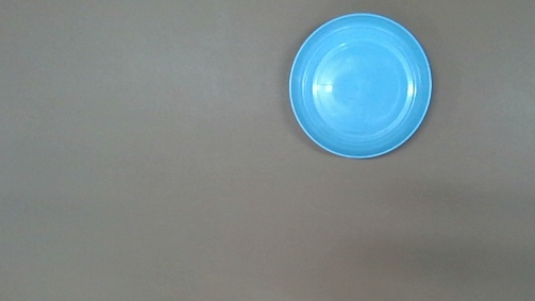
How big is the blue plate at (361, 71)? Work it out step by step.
Physical size ≈ 19.9 cm
Edge pixels: (360, 14), (360, 157)
Size in pixels = 157 − 14 = 143 px
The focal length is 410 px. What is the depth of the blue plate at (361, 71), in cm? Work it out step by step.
Depth = focal length × physical size ÷ size in pixels = 410 × 19.9 ÷ 143 = 57.1 cm
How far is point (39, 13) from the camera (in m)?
0.609
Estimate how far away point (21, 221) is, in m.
0.658
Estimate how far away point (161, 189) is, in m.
0.640
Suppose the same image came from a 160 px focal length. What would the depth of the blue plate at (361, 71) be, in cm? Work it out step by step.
Depth = focal length × physical size ÷ size in pixels = 160 × 19.9 ÷ 143 = 22.3 cm
